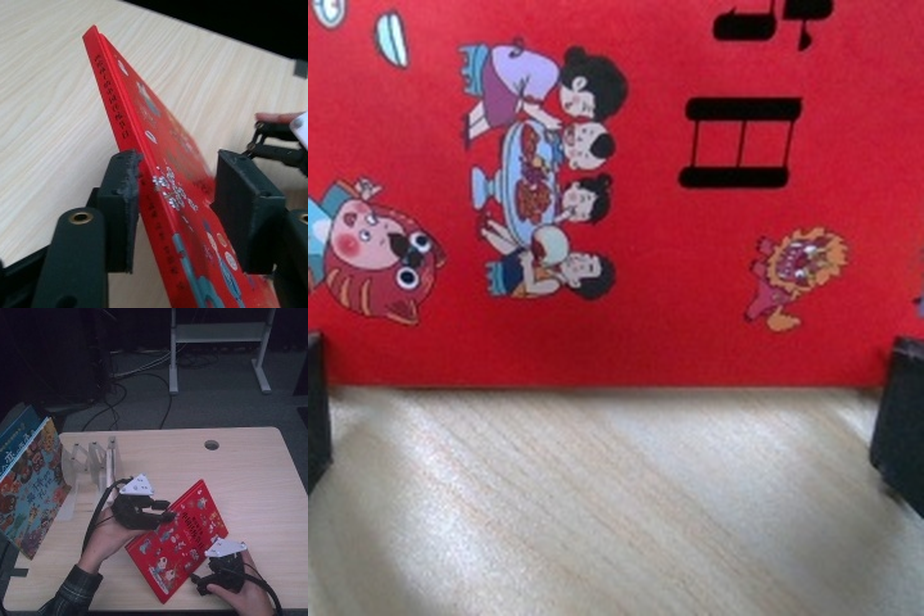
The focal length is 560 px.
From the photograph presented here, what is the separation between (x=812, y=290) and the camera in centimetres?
8.6

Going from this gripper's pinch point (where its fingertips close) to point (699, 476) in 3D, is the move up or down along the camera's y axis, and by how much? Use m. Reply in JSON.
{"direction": "down", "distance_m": 0.022}

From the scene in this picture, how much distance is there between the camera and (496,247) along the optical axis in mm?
78

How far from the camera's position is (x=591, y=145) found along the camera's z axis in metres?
0.074

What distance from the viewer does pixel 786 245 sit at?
0.082 metres

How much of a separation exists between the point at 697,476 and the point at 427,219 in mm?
60

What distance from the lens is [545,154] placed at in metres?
0.073

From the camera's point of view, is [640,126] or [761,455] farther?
[761,455]

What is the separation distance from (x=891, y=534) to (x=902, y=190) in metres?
0.052

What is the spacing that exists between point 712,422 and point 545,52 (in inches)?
2.30

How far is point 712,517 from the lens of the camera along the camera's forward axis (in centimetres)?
9.3

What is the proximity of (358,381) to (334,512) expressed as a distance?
2.0 cm

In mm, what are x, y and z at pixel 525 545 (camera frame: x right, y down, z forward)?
(-15, 37, 86)

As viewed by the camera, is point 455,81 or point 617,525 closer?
point 455,81

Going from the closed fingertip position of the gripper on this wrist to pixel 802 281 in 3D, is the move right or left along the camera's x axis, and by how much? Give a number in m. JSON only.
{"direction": "right", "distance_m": 0.033}

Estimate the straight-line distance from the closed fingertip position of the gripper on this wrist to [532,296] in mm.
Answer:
33

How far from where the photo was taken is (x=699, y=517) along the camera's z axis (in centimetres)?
9.2

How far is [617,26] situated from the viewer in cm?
6.9

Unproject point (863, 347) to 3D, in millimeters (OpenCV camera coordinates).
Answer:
(37, 6, 90)

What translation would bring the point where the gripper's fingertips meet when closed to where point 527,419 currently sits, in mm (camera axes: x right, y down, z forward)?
(-8, 11, -27)

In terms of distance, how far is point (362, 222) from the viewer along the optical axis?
74 mm

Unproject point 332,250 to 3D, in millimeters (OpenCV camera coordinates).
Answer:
(-41, -8, 75)

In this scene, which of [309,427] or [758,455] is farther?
[758,455]

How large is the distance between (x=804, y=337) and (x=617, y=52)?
4.9 cm

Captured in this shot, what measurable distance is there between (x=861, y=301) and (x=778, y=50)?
0.038 meters
